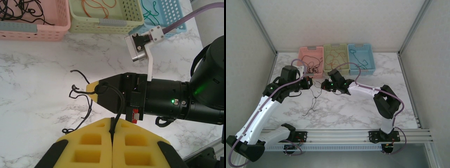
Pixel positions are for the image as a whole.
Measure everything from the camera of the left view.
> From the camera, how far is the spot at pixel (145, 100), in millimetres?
The depth is 185 millimetres.
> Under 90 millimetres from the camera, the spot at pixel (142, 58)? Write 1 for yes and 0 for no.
0
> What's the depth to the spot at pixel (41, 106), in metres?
Depth: 0.307 metres.
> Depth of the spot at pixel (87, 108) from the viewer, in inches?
Maybe 13.9 inches.
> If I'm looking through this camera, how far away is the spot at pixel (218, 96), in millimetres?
Maybe 131 millimetres.
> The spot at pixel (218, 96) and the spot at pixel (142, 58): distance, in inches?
Just about 4.1 inches.
